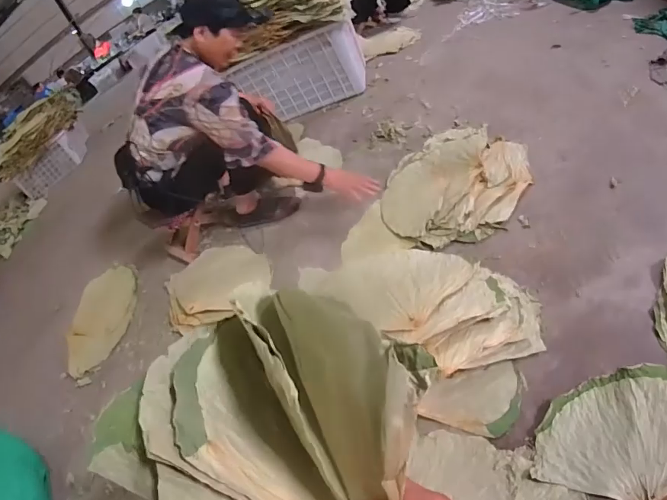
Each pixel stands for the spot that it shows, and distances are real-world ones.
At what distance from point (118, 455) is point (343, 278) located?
35.83 inches

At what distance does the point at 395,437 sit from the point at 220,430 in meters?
0.12

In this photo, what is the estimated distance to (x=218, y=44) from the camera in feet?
4.00

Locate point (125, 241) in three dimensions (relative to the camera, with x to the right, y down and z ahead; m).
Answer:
(-0.983, -0.059, 2.072)

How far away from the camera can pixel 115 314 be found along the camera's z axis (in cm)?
167.2

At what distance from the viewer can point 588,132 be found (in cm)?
123.2

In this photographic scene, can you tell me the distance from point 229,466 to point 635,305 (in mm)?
908

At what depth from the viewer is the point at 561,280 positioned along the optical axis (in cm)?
97.5

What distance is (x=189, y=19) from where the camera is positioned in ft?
4.00

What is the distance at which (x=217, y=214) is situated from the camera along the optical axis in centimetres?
168.5

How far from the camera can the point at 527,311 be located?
0.91 metres

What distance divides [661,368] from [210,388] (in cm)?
81.5

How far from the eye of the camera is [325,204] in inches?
59.09

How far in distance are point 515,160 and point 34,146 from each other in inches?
154.86

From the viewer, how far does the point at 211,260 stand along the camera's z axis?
5.219 ft

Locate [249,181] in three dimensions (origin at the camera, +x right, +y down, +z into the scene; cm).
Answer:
(-27.4, -22.8, 151.7)

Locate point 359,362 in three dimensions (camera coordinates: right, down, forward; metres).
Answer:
(0.017, 0.073, 0.299)
